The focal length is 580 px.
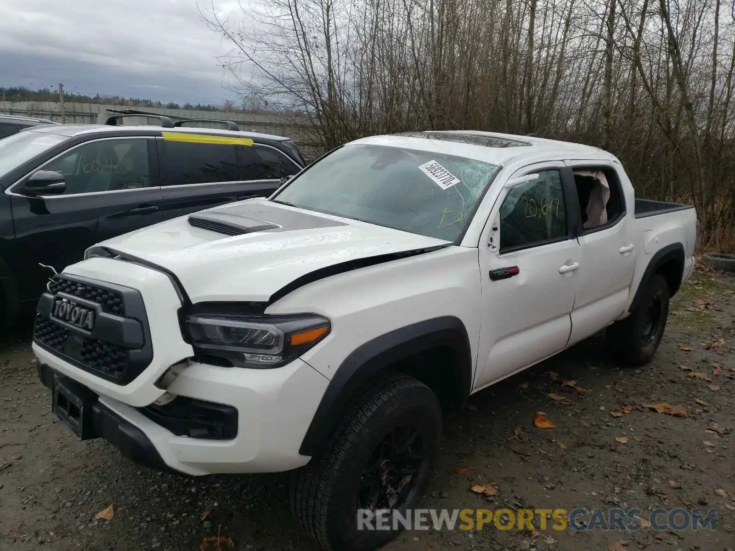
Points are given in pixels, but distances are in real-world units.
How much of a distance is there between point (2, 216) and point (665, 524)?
15.9 ft

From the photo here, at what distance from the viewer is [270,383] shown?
2055 mm

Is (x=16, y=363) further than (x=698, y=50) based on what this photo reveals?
No

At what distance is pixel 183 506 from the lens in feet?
9.39

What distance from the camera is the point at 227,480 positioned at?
3064 mm

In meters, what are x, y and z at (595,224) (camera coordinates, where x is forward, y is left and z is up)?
(4.10, -1.62, 0.36)

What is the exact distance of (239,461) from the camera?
6.88 feet

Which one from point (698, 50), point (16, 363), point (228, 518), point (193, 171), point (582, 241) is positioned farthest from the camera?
point (698, 50)

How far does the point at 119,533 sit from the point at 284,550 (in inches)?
30.4

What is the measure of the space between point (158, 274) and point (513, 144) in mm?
2526

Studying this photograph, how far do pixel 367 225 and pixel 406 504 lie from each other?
1399 millimetres

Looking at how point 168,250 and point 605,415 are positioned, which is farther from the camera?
point 605,415

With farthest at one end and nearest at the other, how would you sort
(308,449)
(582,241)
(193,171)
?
1. (193,171)
2. (582,241)
3. (308,449)

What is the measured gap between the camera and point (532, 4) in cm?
980

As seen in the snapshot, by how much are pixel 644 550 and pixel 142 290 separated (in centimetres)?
259

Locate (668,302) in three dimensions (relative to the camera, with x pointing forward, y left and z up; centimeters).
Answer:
(502, -262, -23)

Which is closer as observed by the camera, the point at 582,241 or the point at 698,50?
the point at 582,241

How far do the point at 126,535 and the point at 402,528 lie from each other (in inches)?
50.1

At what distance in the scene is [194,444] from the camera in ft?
6.92

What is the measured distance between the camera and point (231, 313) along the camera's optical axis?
2.18m

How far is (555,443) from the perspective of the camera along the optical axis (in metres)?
3.67

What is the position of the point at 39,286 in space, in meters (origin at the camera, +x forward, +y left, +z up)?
(4.55, 2.59, -0.09)

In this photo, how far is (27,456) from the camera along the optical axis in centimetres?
324
